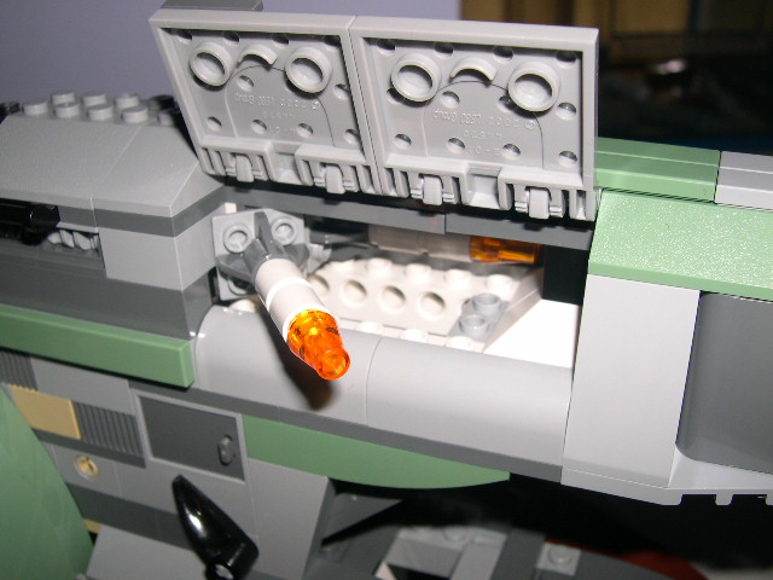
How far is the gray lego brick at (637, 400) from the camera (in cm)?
12.5
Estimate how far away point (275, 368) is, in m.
0.143
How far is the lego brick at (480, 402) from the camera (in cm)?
13.4
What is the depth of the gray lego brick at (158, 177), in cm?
14.5
